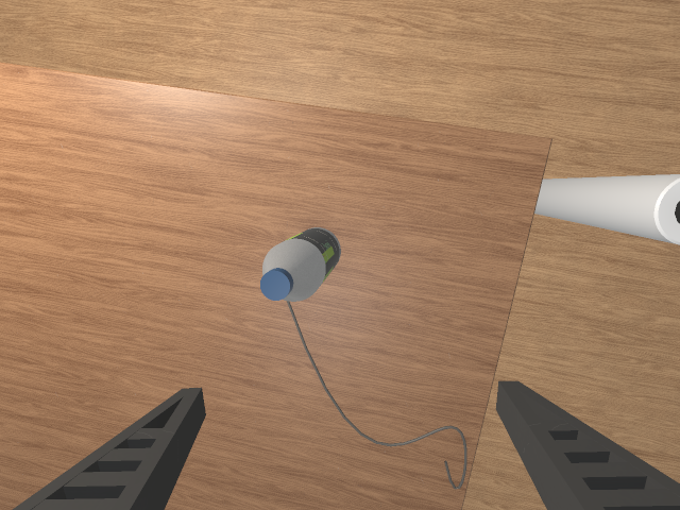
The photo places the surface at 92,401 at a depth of 70.2 cm.
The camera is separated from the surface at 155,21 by 126.3 cm.
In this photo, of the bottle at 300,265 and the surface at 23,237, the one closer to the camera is the bottle at 300,265.
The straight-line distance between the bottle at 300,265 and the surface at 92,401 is 53.0 cm.
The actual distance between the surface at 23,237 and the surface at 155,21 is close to 91.6 cm.
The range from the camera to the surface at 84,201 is 64.0 cm.
